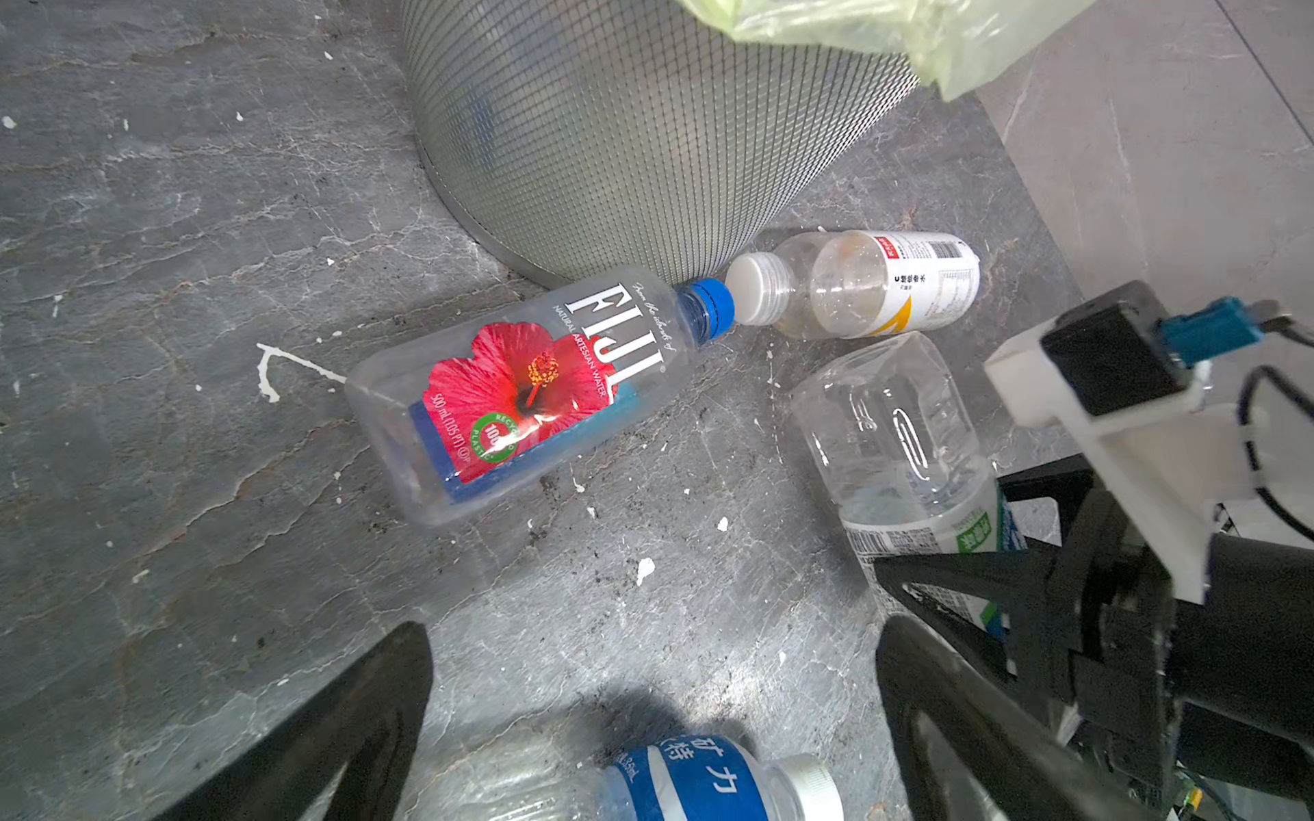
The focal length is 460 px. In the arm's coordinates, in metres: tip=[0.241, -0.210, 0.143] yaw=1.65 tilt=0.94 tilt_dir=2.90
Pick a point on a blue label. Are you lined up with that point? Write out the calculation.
Blue label: at (686, 776)
Spot straight below the gripper: (539, 627)
Offset right in the image ≈ 0.049 m
Offset up in the image ≈ -0.045 m
Image right, in the arm's axes = (cos(yaw), sin(yaw)) = (cos(1.65), sin(1.65)) = (-0.079, 0.997)
Image up, in the arm's axes = (-sin(yaw), cos(yaw)) = (-0.997, -0.079)
Move = offset right · image right + offset up · image up = 0.049 · (-0.079, 0.997) + (-0.045) · (-0.997, -0.079) = (0.041, 0.052) m
Target = tip + move = (0.241, -0.210) + (0.041, 0.052) = (0.282, -0.158) m
Distance to move = √(0.041² + 0.052²) = 0.066 m
Lined up (within 0.02 m)? 0.066 ≥ 0.02, so no
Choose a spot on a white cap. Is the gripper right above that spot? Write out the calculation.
White cap: at (759, 280)
Spot straight below the gripper: (539, 627)
Offset right in the image ≈ 0.099 m
Offset up in the image ≈ 0.168 m
Image right, in the arm's axes = (cos(yaw), sin(yaw)) = (cos(1.65), sin(1.65)) = (-0.079, 0.997)
Image up, in the arm's axes = (-sin(yaw), cos(yaw)) = (-0.997, -0.079)
Move = offset right · image right + offset up · image up = 0.099 · (-0.079, 0.997) + 0.168 · (-0.997, -0.079) = (-0.175, 0.085) m
Target = tip + move = (0.241, -0.210) + (-0.175, 0.085) = (0.066, -0.125) m
Distance to move = √((-0.175)² + 0.085²) = 0.195 m
Lined up (within 0.02 m)? 0.195 ≥ 0.02, so no
